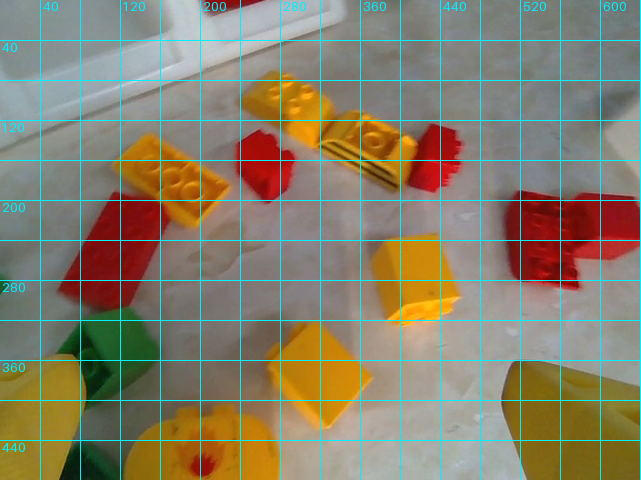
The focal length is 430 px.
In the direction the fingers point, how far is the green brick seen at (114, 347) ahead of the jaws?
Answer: About 3.1 inches.
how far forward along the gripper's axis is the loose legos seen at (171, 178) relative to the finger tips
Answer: About 6.6 inches.
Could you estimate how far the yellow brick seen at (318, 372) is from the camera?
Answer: About 7.7 inches.
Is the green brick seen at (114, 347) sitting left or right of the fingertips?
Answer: Left.
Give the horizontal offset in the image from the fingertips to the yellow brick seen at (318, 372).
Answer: 0.5 inches right.
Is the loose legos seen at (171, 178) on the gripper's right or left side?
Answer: Left.
